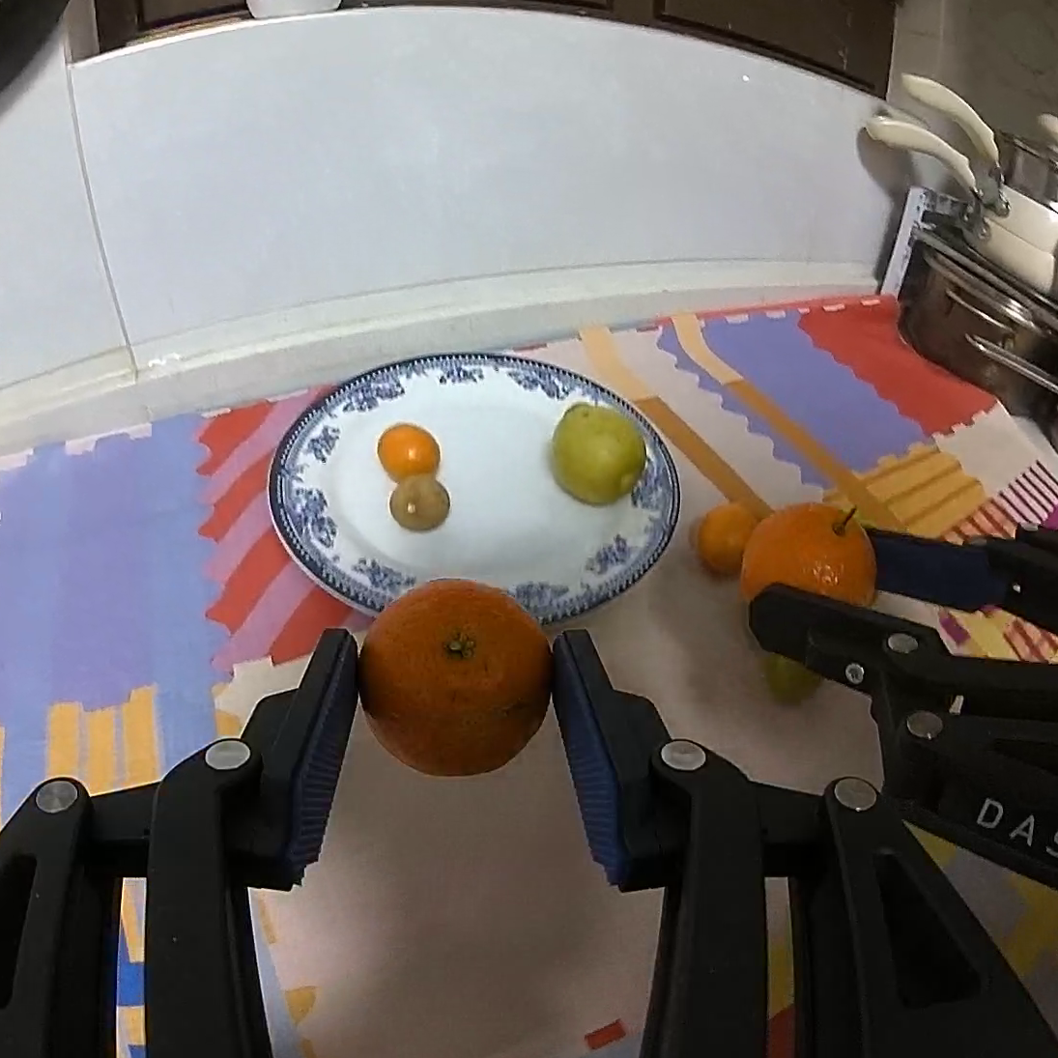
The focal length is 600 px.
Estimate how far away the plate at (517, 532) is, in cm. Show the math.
Actual size ≈ 21.8 cm
Edge pixels: (270, 474), (678, 497)
Apparent size = √((678 - 270)² + (497 - 474)²) = 409 px
Distance from the camera = focal length × actual size / apparent size = 600 × 21.8 / 409 = 32.0 cm
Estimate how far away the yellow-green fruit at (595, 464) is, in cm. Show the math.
Actual size ≈ 5.0 cm
Edge pixels: (589, 503), (606, 407)
Apparent size = √((606 - 589)² + (503 - 407)²) = 97 px
Distance from the camera = focal length × actual size / apparent size = 600 × 5.0 / 97 = 30.9 cm
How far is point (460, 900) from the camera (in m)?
0.169
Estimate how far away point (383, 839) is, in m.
0.186
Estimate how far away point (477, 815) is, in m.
0.193
